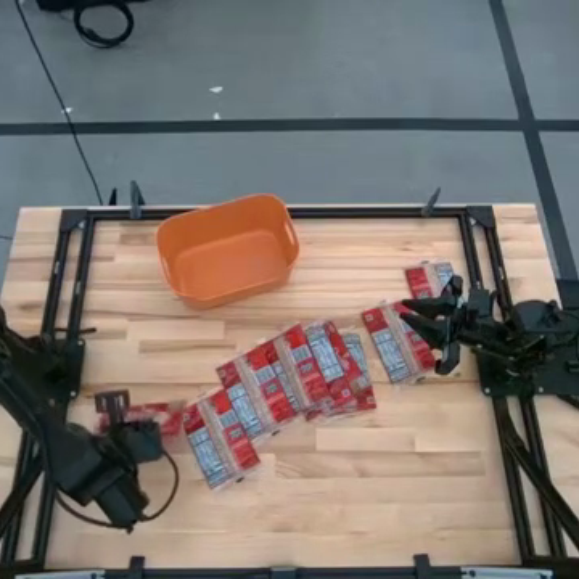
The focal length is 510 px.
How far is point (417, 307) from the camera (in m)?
0.883
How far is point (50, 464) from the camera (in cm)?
64.3
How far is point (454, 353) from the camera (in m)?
0.792
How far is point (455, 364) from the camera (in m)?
0.792
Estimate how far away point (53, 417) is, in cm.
65.0
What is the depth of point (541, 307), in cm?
77.9
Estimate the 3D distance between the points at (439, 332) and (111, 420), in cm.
55.3
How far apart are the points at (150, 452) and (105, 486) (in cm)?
10.8
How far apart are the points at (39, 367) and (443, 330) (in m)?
0.681
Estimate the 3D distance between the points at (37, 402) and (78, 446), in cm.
7.5
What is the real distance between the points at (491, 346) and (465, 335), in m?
0.047
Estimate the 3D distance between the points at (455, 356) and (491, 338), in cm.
9.1
